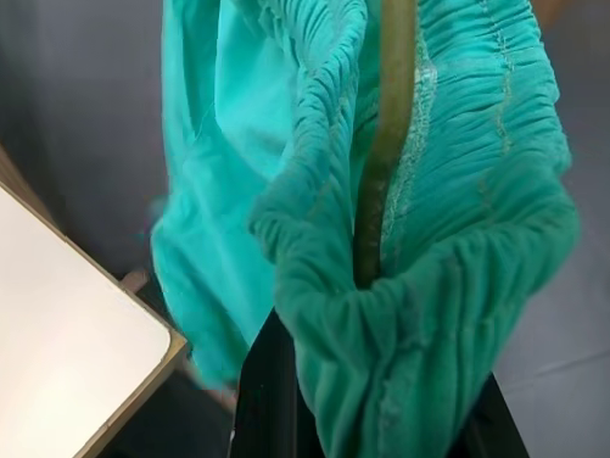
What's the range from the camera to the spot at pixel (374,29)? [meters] 0.096m
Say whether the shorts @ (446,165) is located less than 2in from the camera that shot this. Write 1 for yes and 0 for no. 0
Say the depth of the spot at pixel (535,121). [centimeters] 8.1cm
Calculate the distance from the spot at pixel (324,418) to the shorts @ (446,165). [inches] 1.8in
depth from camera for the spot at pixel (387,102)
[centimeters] 8.7cm
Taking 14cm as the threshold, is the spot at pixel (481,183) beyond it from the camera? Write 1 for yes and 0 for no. 0
